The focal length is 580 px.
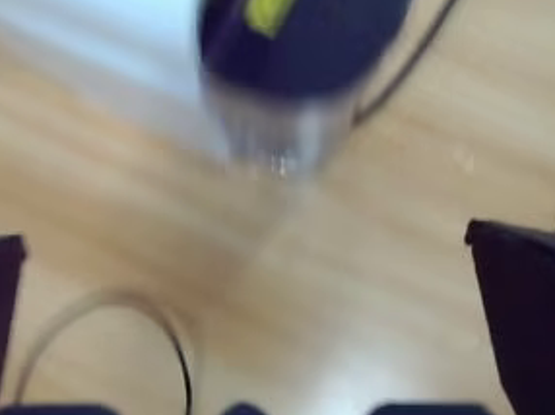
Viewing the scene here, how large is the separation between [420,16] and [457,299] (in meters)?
0.205

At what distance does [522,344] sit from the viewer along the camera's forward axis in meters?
0.103

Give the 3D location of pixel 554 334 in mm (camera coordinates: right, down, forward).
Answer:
(44, 21, 94)

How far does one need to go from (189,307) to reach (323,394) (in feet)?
0.369

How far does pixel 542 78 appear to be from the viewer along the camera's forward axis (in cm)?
43.0

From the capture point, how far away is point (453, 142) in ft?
1.388

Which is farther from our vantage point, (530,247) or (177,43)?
(177,43)

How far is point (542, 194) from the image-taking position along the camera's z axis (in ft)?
1.360

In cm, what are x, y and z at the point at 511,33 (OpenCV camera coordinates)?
(16.6, -12.2, 43.7)

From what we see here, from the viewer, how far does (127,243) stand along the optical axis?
41.4 cm

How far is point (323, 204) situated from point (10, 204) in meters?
0.231

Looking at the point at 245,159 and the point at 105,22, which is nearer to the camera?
the point at 105,22

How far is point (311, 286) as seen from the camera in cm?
40.6

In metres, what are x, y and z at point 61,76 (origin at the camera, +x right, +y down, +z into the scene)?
(-0.153, -0.092, 0.411)

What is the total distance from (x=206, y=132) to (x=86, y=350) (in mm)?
182

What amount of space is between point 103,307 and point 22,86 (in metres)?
0.181

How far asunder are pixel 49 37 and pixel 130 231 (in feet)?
0.482

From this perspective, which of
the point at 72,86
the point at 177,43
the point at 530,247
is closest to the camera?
the point at 530,247

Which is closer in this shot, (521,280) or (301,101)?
(521,280)

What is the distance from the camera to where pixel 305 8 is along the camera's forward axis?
263mm

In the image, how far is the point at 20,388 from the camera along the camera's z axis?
1.297 ft

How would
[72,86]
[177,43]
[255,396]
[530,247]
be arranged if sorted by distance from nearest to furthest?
[530,247], [177,43], [255,396], [72,86]

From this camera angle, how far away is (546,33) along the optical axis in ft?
1.430
